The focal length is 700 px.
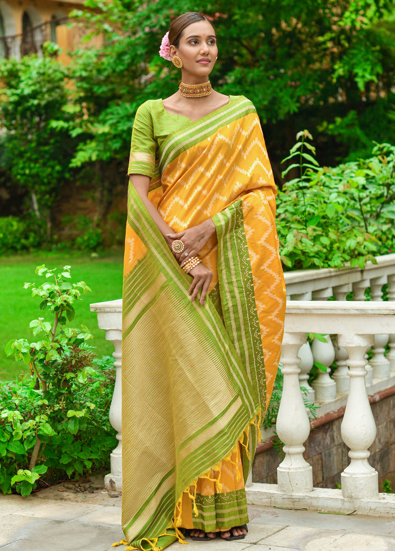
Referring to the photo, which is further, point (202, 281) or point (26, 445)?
point (26, 445)

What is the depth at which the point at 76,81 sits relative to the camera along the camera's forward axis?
1431 cm

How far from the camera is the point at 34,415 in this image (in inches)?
127

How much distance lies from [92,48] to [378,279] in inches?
441

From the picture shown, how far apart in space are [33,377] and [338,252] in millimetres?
1936

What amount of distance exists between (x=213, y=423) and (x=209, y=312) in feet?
1.26

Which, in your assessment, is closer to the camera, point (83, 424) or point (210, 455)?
point (210, 455)

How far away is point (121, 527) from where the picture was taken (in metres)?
2.73

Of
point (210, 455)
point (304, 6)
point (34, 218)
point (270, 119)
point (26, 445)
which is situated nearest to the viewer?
point (210, 455)

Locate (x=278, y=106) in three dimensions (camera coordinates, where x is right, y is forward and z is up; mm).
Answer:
(1298, 11156, 2701)

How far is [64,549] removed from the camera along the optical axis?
249 centimetres

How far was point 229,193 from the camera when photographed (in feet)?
8.21

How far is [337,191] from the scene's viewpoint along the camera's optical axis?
4508 millimetres

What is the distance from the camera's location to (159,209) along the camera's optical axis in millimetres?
2596

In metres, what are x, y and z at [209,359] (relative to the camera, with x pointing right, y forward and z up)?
(0.04, 2.43, -0.29)

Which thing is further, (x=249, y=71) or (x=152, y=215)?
(x=249, y=71)

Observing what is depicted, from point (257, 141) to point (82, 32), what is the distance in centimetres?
1568

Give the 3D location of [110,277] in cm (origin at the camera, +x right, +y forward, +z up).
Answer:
(-132, 1050, -3)

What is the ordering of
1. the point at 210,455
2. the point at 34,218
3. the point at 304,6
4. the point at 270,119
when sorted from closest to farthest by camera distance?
the point at 210,455 < the point at 304,6 < the point at 270,119 < the point at 34,218

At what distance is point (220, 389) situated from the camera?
7.96ft

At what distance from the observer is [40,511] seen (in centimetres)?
293

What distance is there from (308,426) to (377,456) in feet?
5.91

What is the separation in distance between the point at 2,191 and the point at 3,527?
1381 centimetres
